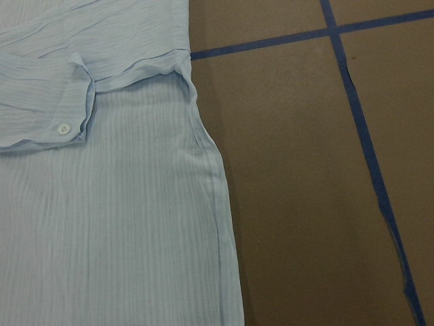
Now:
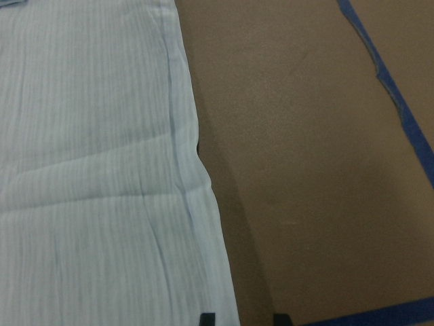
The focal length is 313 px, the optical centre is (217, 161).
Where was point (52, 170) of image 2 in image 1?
out of view
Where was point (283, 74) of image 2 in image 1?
[320, 274]
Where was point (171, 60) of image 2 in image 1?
[221, 241]
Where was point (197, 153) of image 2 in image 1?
out of view
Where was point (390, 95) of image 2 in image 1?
[413, 314]
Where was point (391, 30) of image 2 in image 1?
[423, 238]
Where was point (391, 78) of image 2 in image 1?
[416, 295]
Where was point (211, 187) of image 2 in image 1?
out of view
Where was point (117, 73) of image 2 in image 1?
[173, 247]
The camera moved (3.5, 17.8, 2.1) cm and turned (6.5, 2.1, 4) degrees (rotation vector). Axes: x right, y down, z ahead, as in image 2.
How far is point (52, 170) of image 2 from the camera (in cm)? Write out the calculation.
Match in image 1: out of view, so can't triangulate
Estimated depth ≈ 21.2 cm
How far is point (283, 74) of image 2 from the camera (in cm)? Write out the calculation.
Match in image 1: (320, 274)
Lens distortion: small
With the camera's turn undone = (320, 274) rotated by (-6.5, -2.1, -4) degrees = (321, 307)
Shift in y = 307 − 74 = 233 px
Pixels from centre = 307 − 161 = 146 px
Depth = (focal length × move down − pixels from centre × move ahead) / shift = (313 × 17.8 − 146 × 2.1) / 233 = (5571.4 − 306.6) / 233 = 5264.8 / 233 = 22.6 cm
